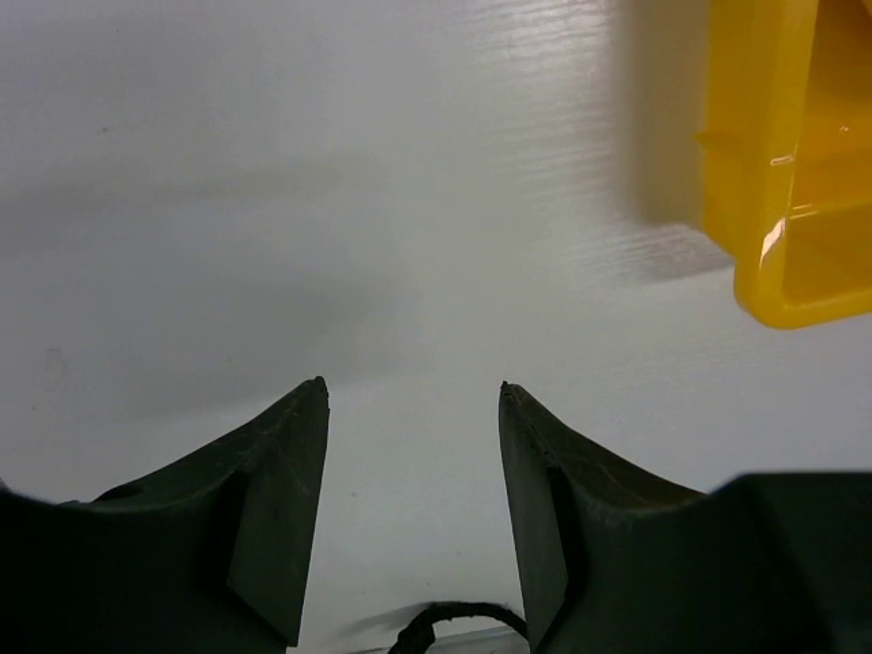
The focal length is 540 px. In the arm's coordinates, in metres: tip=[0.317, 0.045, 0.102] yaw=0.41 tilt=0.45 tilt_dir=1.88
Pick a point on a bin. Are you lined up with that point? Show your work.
Bin: pixel (777, 164)
Spot straight below the gripper: (413, 279)
Offset right in the image ~ 0.113 m
Offset up in the image ~ 0.057 m
Image right, in the arm's axes = (cos(yaw), sin(yaw)) = (cos(0.41), sin(0.41)) = (0.917, 0.399)
Image up, in the arm's axes = (-sin(yaw), cos(yaw)) = (-0.399, 0.917)
Move = offset right * image right + offset up * image up = 0.113 * (0.917, 0.399) + 0.057 * (-0.399, 0.917) = (0.081, 0.097) m
Target = tip + move = (0.317, 0.045) + (0.081, 0.097) = (0.398, 0.142) m
Distance to move = sqrt(0.081**2 + 0.097**2) = 0.126 m
Lined up (within 0.02 m)? 0.126 >= 0.02, so no
